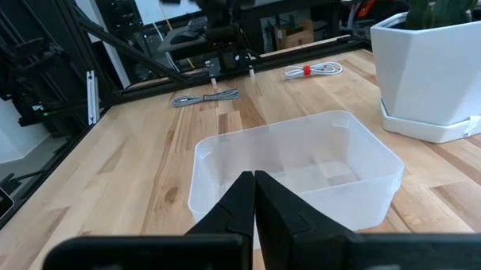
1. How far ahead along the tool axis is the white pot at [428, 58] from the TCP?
7.8 in.
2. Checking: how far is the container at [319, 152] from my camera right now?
13.7 in.
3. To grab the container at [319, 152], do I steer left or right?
Right.
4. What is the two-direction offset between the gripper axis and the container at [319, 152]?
4.2 in right and 3.4 in down.
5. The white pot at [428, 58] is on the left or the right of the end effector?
Right.
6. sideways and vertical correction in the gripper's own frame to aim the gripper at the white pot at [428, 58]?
8.1 in right and 1.5 in up.
